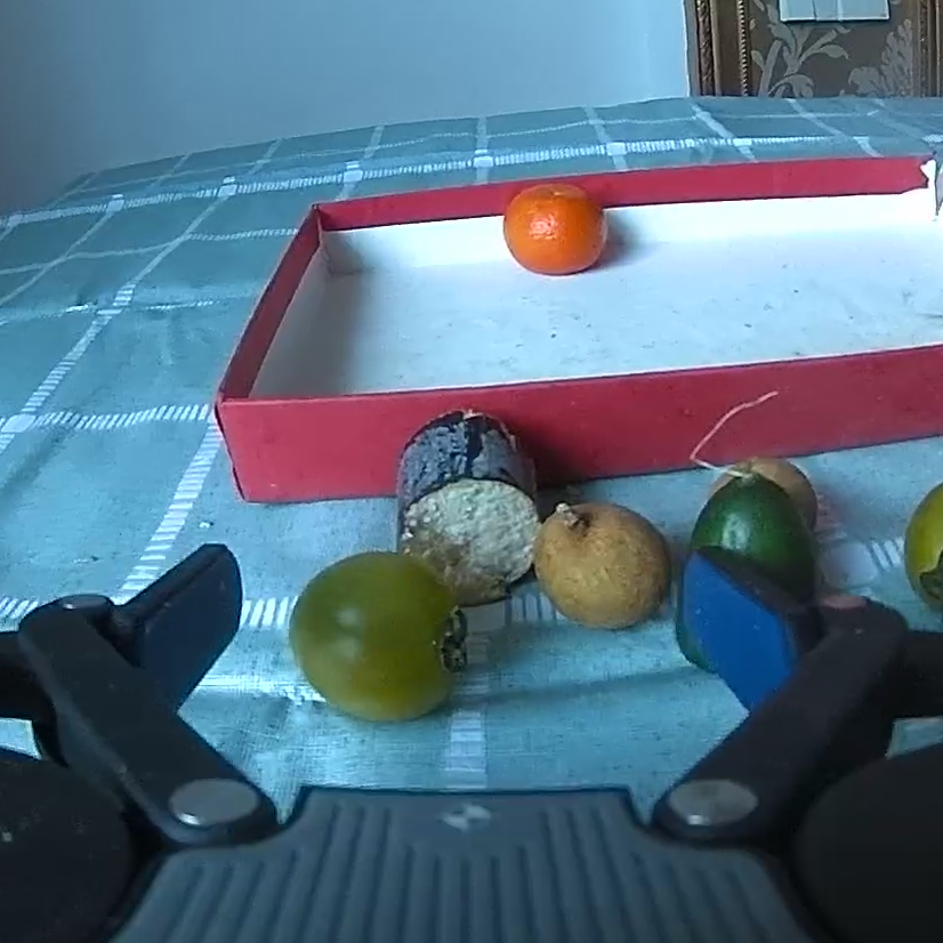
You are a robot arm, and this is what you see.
If a tool sweeps the green tomato seen at <372, 629> leftward in the camera image, does the green tomato seen at <372, 629> get closer to the small orange seen at <556, 233>?
no
To start with the rightmost of the two items in the image, which should the arm pick up, the green tomato seen at <372, 629> or the tan round fruit seen at <601, 557>?
the tan round fruit
Would the green tomato seen at <372, 629> lead if the small orange seen at <556, 233> and the green tomato seen at <372, 629> got reeled in toward the camera together?
yes
Applying a synthetic depth-of-field filter focused right near the lens, which would lose less detail, the small orange seen at <556, 233> or the tan round fruit seen at <601, 557>?
the tan round fruit
